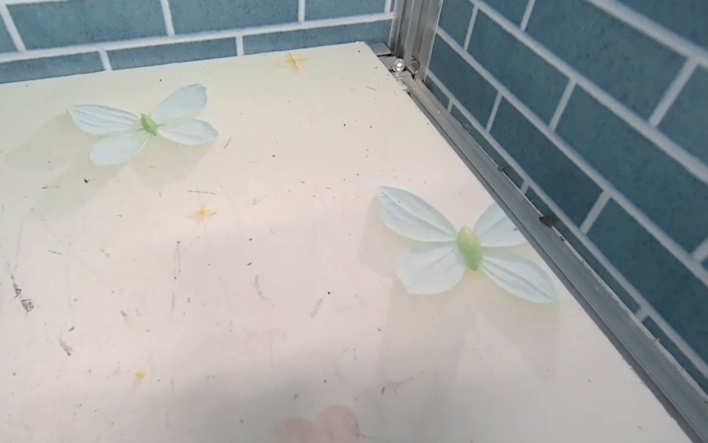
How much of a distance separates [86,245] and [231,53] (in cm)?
26.1

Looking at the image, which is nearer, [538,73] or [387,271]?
[387,271]

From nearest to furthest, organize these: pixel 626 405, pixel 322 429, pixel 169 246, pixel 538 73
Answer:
1. pixel 322 429
2. pixel 626 405
3. pixel 169 246
4. pixel 538 73

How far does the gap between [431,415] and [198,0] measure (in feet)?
1.230

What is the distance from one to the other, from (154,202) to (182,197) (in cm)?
1.7

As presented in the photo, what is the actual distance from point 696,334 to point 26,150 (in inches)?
17.43

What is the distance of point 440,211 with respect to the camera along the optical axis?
27.7cm

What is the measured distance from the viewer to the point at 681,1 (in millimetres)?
246

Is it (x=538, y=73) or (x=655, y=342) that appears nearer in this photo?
(x=655, y=342)

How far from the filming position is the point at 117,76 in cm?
35.1

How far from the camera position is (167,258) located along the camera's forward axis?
0.224m

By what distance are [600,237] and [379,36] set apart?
292 mm

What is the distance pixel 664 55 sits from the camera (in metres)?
0.257

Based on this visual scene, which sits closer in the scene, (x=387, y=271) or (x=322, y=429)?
(x=322, y=429)

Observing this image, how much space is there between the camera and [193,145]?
29.8 centimetres

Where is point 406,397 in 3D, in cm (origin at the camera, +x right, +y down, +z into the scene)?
(2.3, 7.6, 18.7)

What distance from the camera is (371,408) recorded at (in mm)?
181

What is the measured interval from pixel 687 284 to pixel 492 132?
0.189 metres

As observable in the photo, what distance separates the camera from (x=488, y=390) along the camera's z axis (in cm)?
19.5

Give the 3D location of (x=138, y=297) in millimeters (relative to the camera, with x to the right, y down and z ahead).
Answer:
(-114, 37, 204)

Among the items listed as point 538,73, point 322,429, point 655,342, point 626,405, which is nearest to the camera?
point 322,429

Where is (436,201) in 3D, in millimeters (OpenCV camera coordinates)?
(53, -11, 283)

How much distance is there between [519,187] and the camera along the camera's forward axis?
380 millimetres
